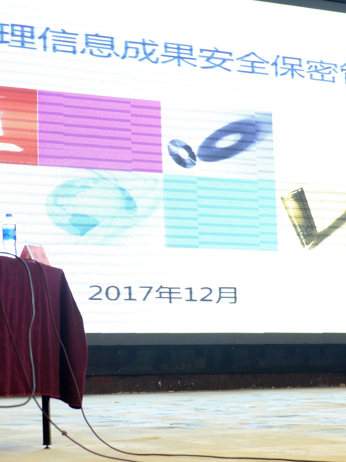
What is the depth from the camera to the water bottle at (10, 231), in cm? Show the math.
Edge pixels: (9, 213), (9, 252)
Actual size across the view ≈ 17.3 cm
Apparent size = 252 - 213 = 39 px
Focal length ≈ 910 px
Depth = focal length × actual size / apparent size = 910 × 17.3 / 39 = 403.7 cm
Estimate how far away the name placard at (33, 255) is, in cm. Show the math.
Edge pixels: (19, 256), (50, 264)
Actual size across the view ≈ 14.2 cm
Apparent size = √((50 - 19)² + (264 - 256)²) = 32 px
Depth = focal length × actual size / apparent size = 910 × 14.2 / 32 = 403.8 cm
